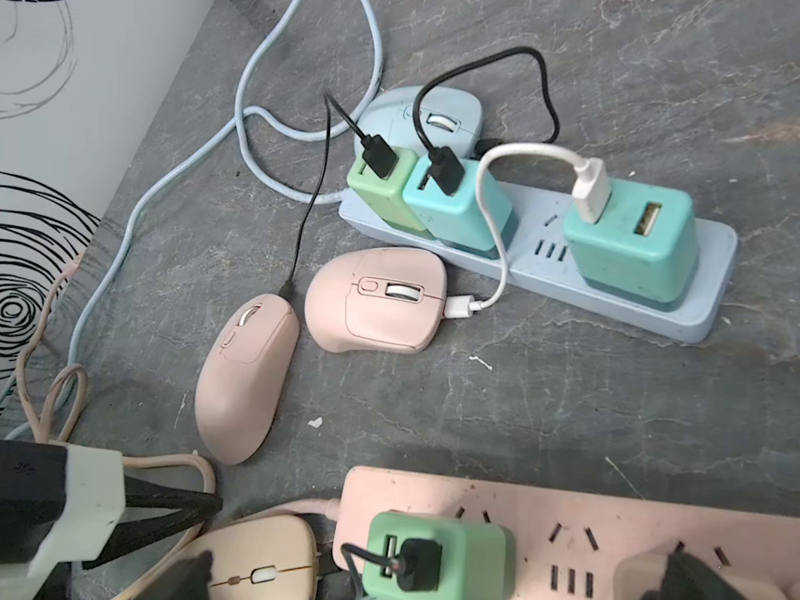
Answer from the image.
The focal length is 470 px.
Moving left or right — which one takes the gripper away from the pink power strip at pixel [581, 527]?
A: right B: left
B
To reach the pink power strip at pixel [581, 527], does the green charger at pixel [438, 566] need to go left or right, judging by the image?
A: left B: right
B
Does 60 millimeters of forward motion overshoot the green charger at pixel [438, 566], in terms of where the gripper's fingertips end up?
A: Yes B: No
A
